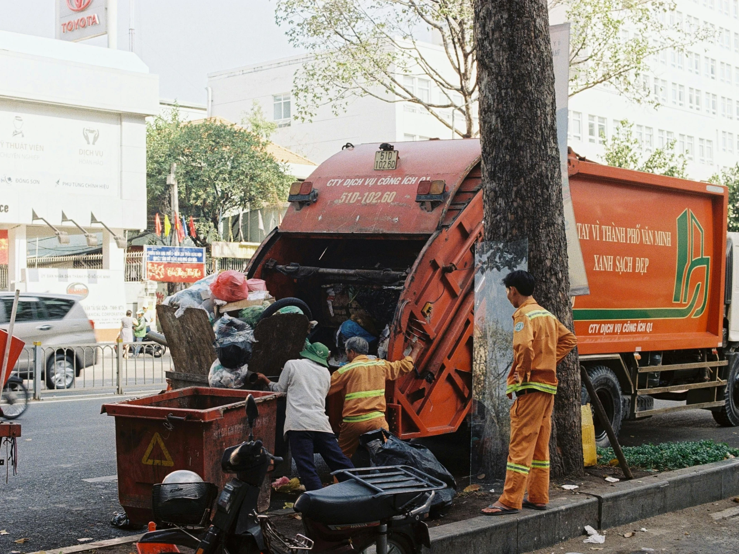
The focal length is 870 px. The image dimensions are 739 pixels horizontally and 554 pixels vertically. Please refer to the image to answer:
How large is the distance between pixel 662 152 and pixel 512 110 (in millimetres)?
27910

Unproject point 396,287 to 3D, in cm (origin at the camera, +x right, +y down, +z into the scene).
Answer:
(22, 9, 717)

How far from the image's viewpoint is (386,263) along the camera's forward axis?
8056mm

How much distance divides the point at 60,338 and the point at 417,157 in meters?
9.42

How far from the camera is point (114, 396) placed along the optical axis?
13.4m

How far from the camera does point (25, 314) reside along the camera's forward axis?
14.7m

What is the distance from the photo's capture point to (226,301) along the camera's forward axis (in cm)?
688

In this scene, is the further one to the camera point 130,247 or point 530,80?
point 130,247

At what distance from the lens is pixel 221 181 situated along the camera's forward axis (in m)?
31.8

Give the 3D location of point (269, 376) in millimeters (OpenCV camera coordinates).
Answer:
(-707, 704, 6102)

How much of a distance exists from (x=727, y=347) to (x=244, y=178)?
23651mm

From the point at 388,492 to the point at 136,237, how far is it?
30246 millimetres

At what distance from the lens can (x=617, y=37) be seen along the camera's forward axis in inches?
850

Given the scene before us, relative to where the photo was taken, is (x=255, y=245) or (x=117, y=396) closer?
(x=117, y=396)

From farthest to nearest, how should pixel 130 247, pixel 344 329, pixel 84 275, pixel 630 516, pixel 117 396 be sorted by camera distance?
pixel 130 247
pixel 84 275
pixel 117 396
pixel 344 329
pixel 630 516

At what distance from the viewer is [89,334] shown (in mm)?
15302

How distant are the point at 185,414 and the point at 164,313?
2244mm

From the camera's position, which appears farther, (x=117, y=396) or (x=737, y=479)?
(x=117, y=396)

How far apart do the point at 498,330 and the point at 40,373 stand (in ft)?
30.5

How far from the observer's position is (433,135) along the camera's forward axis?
124ft

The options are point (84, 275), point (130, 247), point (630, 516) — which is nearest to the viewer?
point (630, 516)

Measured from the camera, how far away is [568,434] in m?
6.21

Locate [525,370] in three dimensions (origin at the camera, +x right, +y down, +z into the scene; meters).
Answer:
(0.97, 0.58, 5.37)
